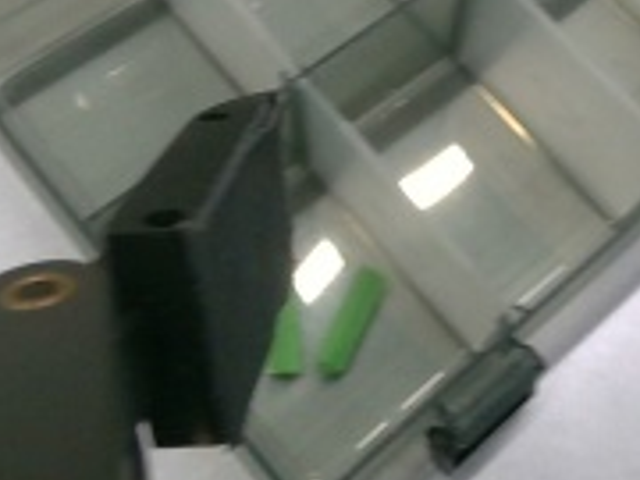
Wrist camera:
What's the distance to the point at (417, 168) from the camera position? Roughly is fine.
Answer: 188 mm
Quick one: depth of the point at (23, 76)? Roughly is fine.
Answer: 199 mm
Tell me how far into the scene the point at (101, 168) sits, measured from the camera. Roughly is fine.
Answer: 191 mm
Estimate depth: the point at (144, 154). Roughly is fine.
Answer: 191 mm
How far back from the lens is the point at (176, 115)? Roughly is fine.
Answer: 195 mm
